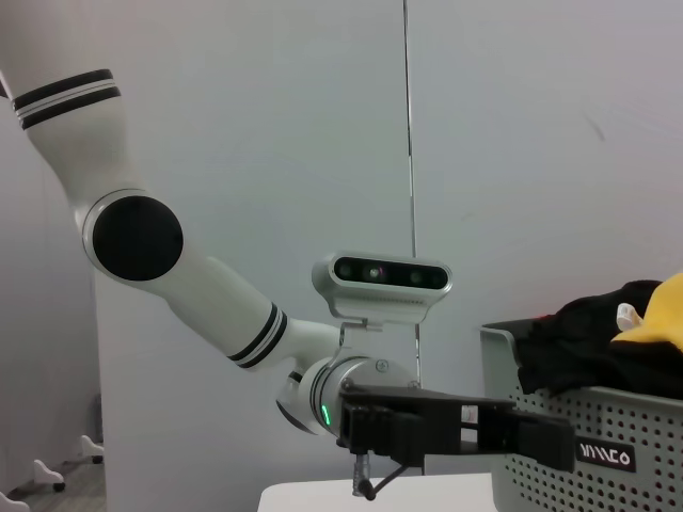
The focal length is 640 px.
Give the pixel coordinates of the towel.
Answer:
(656, 321)

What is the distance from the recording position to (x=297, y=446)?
0.851 metres

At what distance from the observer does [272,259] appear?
2.757 feet

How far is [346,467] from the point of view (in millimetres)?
853

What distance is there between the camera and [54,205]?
271.8cm

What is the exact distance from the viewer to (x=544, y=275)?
0.858m

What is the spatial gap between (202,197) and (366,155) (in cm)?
21.9

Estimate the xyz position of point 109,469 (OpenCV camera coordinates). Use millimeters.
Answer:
(-308, 273, 839)

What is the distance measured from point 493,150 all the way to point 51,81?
1.883ft

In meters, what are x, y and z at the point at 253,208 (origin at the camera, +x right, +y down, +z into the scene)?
(-0.124, -0.064, 0.836)

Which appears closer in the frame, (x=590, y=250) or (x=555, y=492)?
(x=555, y=492)

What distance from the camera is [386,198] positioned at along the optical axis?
2.763 feet

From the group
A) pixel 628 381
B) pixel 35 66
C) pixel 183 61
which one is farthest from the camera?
pixel 183 61

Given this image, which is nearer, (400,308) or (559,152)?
(400,308)

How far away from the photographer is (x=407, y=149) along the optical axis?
0.839 metres

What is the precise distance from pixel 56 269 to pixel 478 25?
2.400 metres

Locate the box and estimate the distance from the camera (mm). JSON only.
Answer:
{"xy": [597, 426], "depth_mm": 553}

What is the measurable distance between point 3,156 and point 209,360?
2.288 m

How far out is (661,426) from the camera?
0.502 meters
